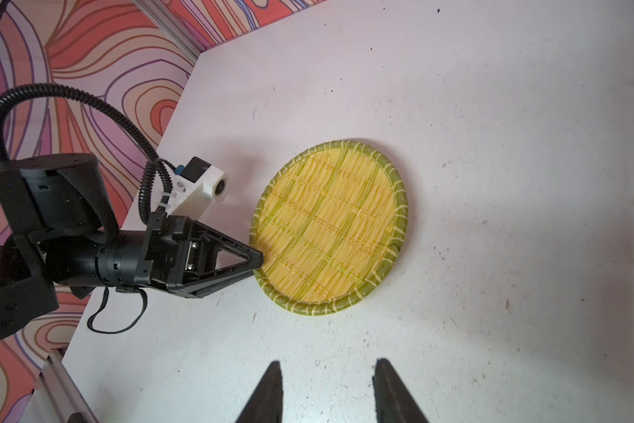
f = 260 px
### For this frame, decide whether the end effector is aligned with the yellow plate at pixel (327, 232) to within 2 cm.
no

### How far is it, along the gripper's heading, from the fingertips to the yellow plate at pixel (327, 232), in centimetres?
19 cm

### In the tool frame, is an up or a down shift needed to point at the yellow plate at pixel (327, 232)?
down

